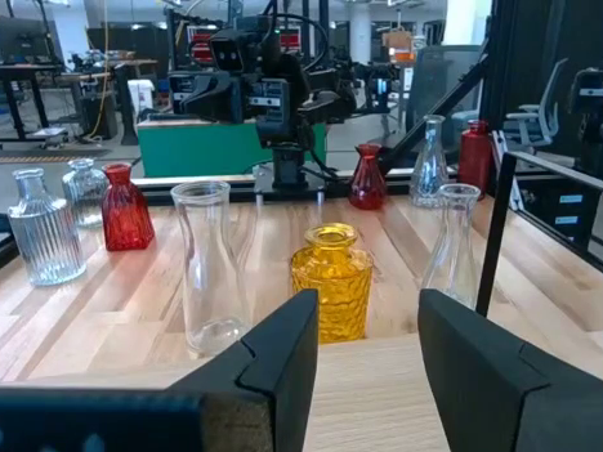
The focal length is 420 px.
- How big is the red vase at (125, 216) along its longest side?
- 113 mm
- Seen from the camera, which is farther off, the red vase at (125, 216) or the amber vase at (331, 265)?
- the red vase
